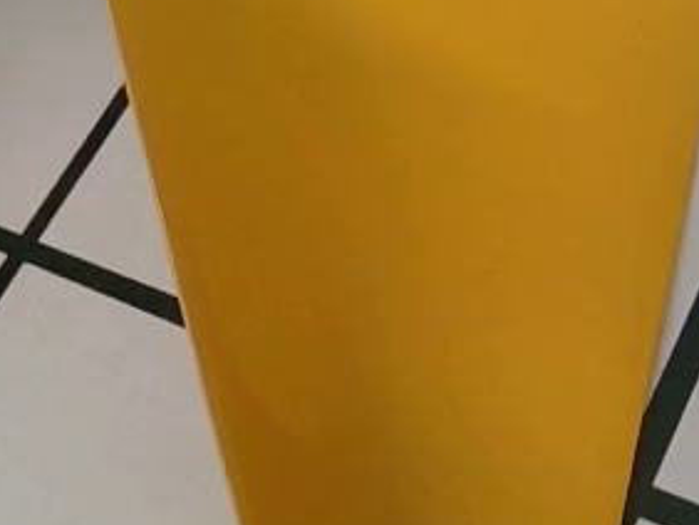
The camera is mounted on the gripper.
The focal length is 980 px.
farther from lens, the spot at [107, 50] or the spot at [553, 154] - the spot at [107, 50]
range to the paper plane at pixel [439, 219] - 0.136 m
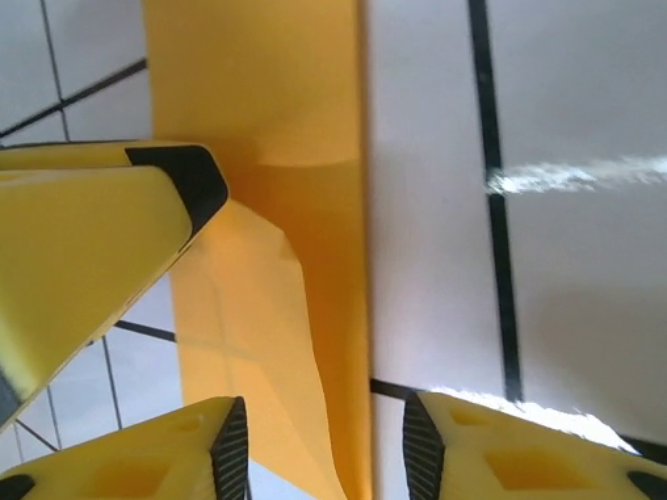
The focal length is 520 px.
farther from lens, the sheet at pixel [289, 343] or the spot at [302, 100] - the sheet at pixel [289, 343]
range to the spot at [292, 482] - 0.165 m
